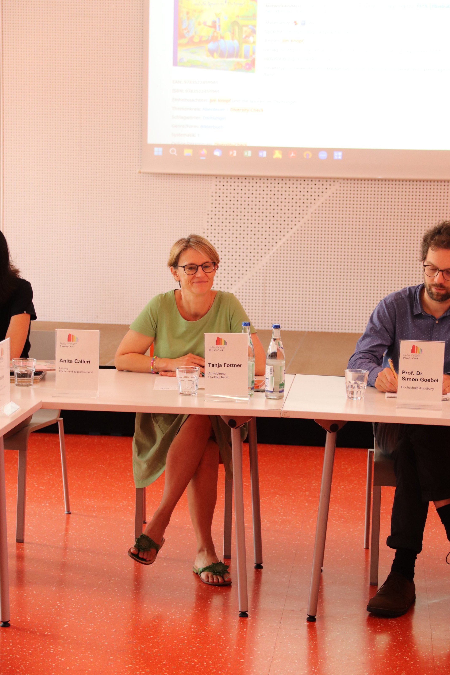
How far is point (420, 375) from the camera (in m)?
4.502
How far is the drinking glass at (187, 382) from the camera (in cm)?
461.6
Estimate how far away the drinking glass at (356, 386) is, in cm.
458.6
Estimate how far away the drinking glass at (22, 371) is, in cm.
473.9
